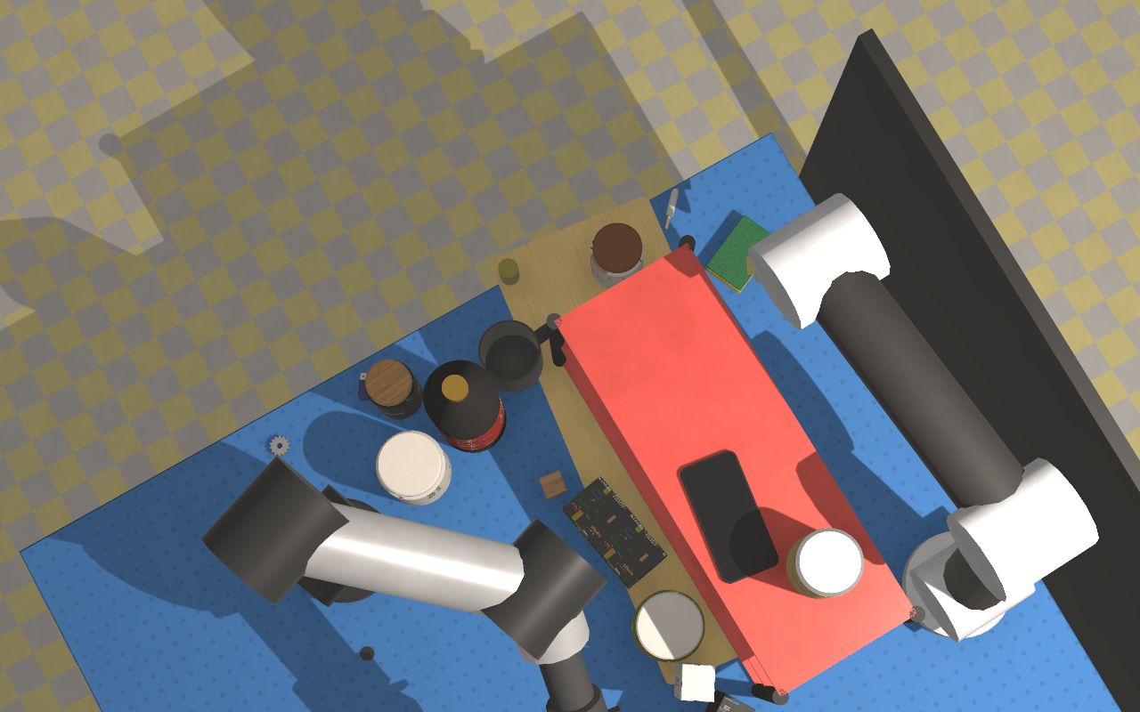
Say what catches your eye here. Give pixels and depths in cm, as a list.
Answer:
- can (825, 563): 200.3 cm

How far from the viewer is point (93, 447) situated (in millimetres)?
3061

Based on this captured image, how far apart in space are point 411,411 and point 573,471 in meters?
0.224

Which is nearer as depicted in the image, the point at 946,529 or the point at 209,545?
the point at 209,545

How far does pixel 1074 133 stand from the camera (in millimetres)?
3115

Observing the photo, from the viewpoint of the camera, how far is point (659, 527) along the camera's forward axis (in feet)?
7.940

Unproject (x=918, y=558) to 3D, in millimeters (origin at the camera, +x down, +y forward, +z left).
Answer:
(258, 2374, -444)

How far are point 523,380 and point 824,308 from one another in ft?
1.755

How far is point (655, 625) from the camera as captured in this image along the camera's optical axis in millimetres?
2264

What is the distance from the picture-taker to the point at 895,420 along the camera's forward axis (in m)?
1.933

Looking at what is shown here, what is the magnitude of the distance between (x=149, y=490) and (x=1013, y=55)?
5.329 ft

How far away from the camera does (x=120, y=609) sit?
2.416 m

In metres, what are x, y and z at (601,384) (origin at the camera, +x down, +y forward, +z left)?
(0.033, 2.148, -0.036)

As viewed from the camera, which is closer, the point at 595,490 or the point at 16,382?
the point at 595,490

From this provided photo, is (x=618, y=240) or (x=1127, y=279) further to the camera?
(x=1127, y=279)

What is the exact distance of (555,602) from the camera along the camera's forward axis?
1926mm

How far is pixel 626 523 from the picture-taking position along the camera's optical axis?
2.343 metres

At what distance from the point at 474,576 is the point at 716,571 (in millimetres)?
336
